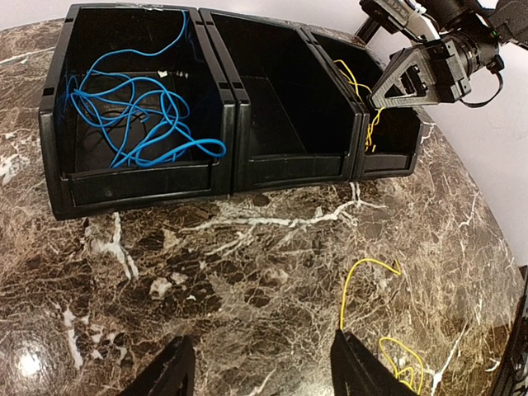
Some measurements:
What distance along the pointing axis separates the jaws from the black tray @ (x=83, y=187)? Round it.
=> ~7cm
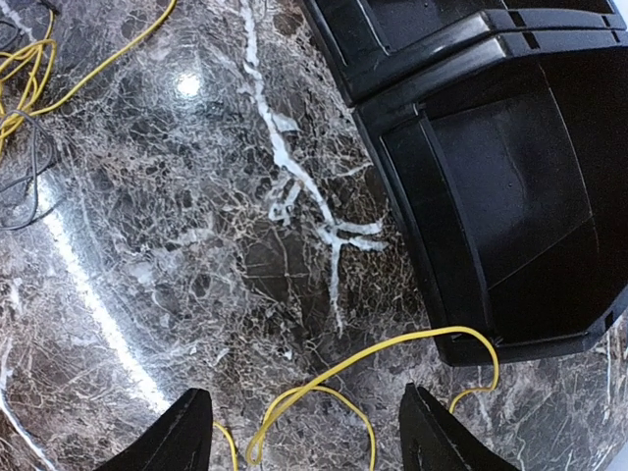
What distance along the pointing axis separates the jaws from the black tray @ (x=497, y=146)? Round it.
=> ~12cm
